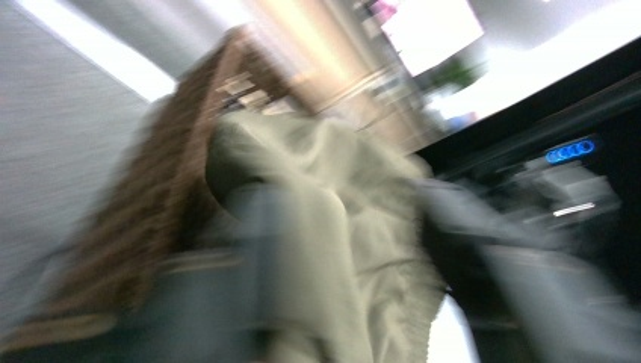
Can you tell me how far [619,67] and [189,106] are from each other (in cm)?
169.6

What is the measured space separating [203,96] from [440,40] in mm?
2098

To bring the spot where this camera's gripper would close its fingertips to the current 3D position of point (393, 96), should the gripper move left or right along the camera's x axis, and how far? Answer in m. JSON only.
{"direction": "right", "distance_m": 0.410}

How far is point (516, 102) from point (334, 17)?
3.038 ft

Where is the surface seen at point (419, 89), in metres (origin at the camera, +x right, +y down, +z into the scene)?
(0.622, -0.577, 2.059)

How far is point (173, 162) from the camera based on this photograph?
20.1 cm

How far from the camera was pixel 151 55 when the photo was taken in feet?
4.22

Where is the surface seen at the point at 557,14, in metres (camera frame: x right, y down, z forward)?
(1.778, -1.259, 2.446)

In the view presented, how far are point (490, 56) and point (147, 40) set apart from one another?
2530 millimetres

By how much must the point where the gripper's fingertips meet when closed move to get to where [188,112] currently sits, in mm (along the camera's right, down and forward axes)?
(-110, -60, 136)

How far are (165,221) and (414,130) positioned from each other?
6.509ft

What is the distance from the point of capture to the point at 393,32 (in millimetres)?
1941

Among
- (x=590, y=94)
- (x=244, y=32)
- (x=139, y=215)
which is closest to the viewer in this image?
(x=139, y=215)

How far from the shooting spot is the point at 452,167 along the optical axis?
1689 mm

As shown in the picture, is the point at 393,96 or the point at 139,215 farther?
the point at 393,96

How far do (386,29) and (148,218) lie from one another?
1.99 meters

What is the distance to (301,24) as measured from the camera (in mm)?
1624

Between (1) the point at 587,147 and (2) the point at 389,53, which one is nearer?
(1) the point at 587,147

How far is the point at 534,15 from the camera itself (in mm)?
2462

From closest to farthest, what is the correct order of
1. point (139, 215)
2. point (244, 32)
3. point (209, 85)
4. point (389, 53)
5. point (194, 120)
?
point (139, 215) < point (194, 120) < point (209, 85) < point (244, 32) < point (389, 53)

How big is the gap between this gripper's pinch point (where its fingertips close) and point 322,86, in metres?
1.85

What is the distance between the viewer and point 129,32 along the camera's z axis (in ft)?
4.11

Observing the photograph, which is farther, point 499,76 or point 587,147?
point 499,76

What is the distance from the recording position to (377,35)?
179.2 centimetres

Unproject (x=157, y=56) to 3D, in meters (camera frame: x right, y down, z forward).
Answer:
(-0.655, -0.505, 1.316)

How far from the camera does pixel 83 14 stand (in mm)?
1115
